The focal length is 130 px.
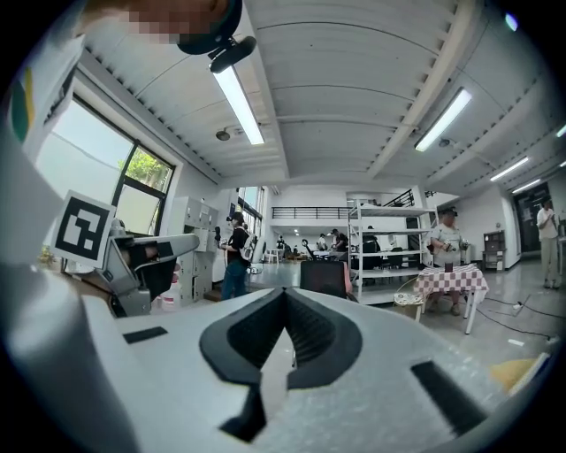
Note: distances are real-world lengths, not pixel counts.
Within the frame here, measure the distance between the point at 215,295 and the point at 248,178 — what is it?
279.6 centimetres

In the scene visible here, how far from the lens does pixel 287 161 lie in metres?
2.736

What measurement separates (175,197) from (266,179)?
79.92 inches

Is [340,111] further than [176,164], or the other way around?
[176,164]

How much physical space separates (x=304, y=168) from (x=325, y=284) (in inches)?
100.87

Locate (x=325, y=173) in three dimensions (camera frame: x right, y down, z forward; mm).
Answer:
(967, -1191, 3018)

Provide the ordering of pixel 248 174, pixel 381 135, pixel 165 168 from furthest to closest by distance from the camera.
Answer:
pixel 248 174 > pixel 165 168 > pixel 381 135

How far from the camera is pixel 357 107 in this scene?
1.328 metres

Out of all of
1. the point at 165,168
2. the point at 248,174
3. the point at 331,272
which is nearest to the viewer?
the point at 331,272

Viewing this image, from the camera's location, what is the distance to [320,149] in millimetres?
2319

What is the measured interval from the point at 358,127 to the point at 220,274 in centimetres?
393.3

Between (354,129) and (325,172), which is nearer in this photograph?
(354,129)

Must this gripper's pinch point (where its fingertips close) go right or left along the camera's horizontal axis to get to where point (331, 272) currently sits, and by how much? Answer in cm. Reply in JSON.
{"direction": "right", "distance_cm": 51.1}

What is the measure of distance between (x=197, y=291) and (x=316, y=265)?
86.21 inches

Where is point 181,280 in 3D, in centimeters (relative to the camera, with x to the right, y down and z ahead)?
(-166.8, 91.8, 174.9)

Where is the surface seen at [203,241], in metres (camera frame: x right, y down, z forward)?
(-1.431, 0.313, 2.139)

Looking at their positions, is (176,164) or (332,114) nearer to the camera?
(332,114)

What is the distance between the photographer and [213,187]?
325.3cm

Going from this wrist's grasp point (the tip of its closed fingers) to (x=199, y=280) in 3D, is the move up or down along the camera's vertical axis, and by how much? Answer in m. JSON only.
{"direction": "down", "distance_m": 1.022}

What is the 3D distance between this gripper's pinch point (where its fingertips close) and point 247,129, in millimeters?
1918

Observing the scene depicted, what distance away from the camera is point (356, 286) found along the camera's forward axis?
100.64 inches

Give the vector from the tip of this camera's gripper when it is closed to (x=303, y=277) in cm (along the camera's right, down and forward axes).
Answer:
(21.2, 52.6, 125.7)

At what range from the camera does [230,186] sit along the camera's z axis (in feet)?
11.069

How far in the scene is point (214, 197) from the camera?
3300 millimetres

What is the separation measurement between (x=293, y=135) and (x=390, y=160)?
216.3 cm

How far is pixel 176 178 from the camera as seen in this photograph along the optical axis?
7.047 ft

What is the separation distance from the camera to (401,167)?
7.931ft
